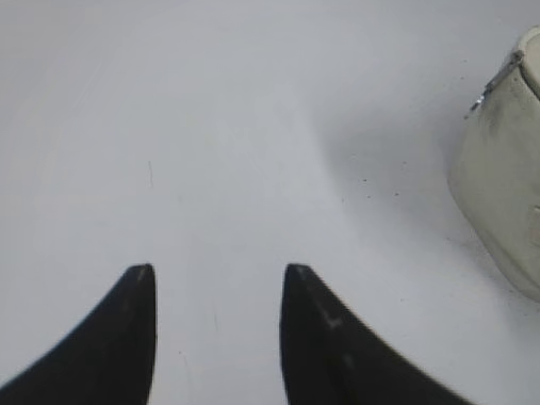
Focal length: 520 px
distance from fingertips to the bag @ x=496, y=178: 32.2cm
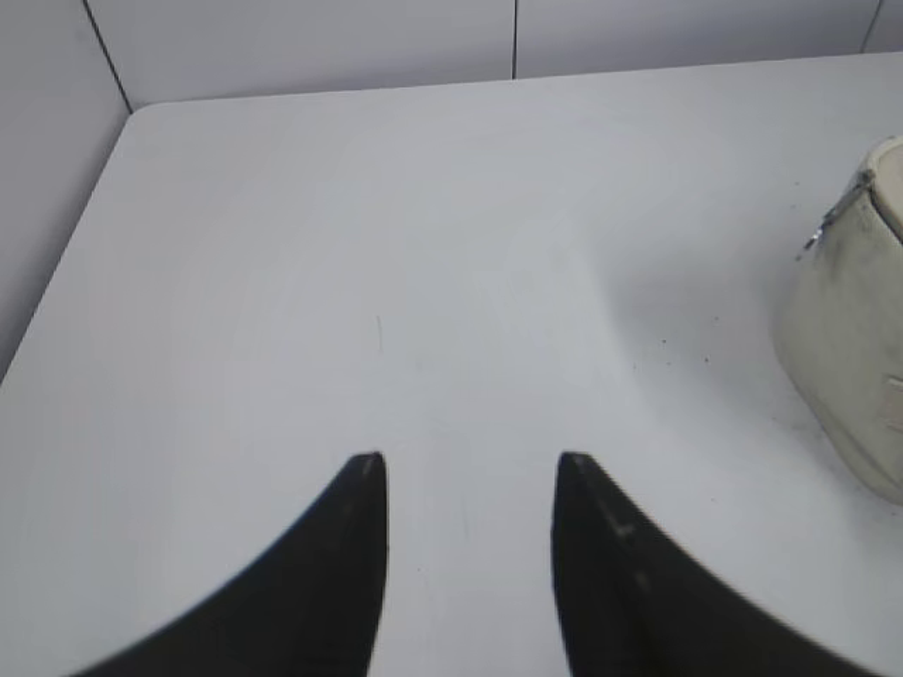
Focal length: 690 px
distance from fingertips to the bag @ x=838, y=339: 32.2cm
